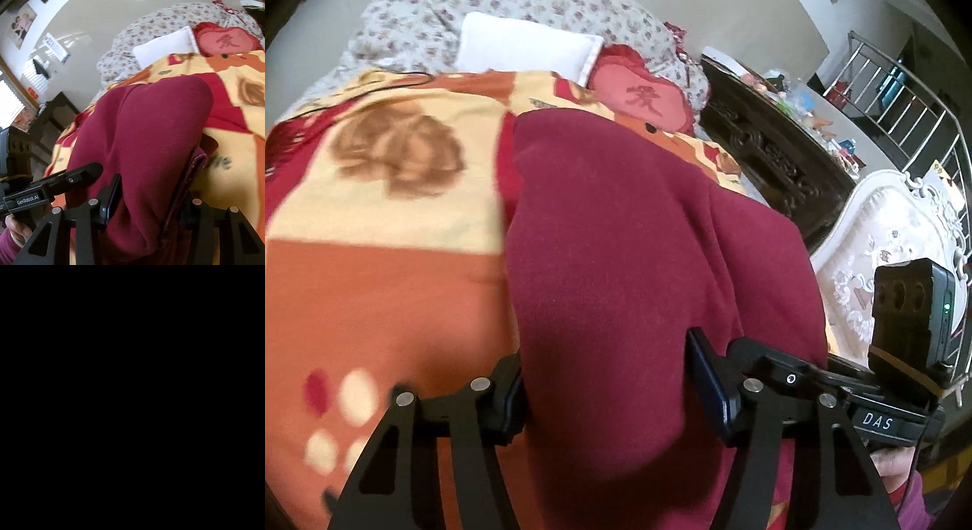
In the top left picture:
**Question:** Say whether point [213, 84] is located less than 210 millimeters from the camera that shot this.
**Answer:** no

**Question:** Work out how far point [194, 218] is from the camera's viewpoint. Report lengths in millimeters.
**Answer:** 58 millimeters.

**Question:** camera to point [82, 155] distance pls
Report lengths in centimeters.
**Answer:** 15.8 centimeters or so.

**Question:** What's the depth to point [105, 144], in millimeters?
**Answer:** It's roughly 143 millimeters from the lens.

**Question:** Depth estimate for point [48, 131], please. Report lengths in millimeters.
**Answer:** Looks like 2157 millimeters.

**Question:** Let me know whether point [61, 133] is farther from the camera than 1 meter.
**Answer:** yes

